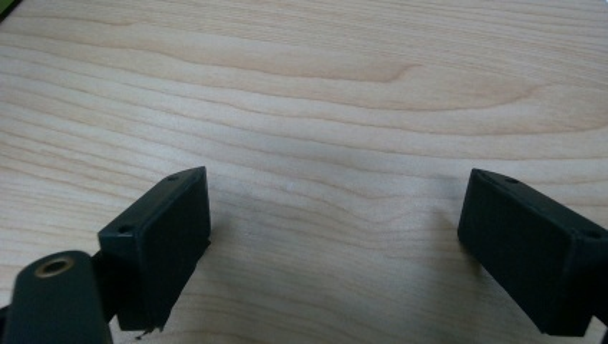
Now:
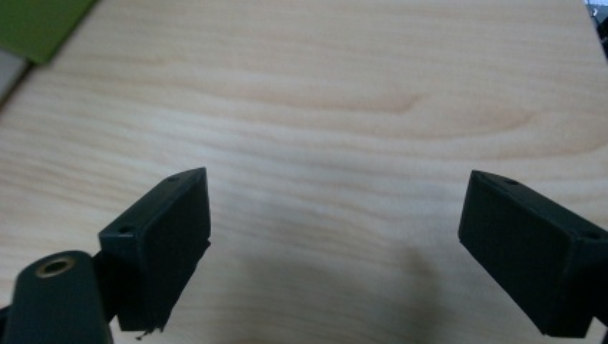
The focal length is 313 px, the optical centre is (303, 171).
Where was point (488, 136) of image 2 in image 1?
[484, 110]
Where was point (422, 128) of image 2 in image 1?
[411, 99]
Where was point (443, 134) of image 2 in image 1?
[435, 106]
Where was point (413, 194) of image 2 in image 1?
[398, 170]
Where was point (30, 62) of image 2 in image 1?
out of view
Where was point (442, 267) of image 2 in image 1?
[427, 252]
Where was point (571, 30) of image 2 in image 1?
[580, 0]
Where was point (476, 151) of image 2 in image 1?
[471, 125]
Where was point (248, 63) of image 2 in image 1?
[223, 27]
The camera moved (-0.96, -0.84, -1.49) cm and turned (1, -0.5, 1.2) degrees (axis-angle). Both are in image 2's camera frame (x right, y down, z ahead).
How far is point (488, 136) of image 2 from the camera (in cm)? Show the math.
In image 1: (484, 110)
Lens distortion: small
Without the rotation = (484, 110) rotated by (-1, 0.5, -1.2) degrees = (486, 112)
Disparity in y = 112 - 136 = -24 px
Pixels from centre = 112 - 171 = -59 px
Depth = (focal length * move down - pixels from centre * move ahead) / disparity = (313 * (-0.84) - (-59) * (-1.49)) / (-24) = (-262.92 - 87.91) / (-24) = -350.83 / (-24) = 14.6 cm
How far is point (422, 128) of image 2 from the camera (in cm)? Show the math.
In image 1: (411, 99)
Lens distortion: small
Without the rotation = (411, 99) rotated by (-1, 0.5, -1.2) degrees = (412, 102)
Disparity in y = 102 - 128 = -26 px
Pixels from centre = 102 - 171 = -69 px
Depth = (focal length * move down - pixels from centre * move ahead) / disparity = (313 * (-0.84) - (-69) * (-1.49)) / (-26) = (-262.92 - 102.81) / (-26) = -365.73 / (-26) = 14.1 cm
